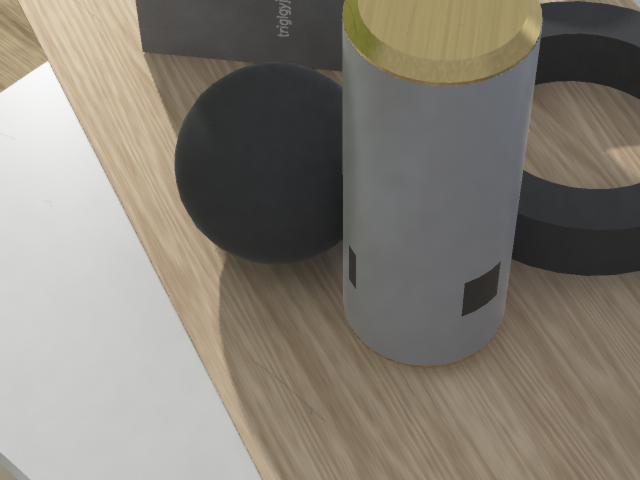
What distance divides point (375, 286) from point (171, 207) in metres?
0.103

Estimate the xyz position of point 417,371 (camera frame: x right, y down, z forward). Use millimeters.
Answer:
(31, 42, 485)

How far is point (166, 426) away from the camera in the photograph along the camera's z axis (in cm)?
47.5

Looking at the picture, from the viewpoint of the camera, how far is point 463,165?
0.409 metres

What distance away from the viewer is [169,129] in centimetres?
55.6

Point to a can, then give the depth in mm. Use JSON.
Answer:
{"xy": [433, 169], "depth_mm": 410}

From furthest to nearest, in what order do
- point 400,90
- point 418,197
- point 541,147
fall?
point 541,147
point 418,197
point 400,90

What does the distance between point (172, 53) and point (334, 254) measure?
0.382ft

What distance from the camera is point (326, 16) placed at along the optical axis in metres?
0.553

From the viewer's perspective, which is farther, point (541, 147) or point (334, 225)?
point (541, 147)

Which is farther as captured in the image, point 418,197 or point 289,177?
point 289,177

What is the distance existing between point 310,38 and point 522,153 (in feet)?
0.513

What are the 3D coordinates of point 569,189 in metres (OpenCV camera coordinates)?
(0.083, -0.017, 0.502)

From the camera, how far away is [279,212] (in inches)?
18.50

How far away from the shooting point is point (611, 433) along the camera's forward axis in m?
0.469

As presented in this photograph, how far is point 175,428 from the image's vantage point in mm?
474

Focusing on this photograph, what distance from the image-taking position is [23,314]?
0.504 m

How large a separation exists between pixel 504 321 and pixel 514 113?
0.111 m
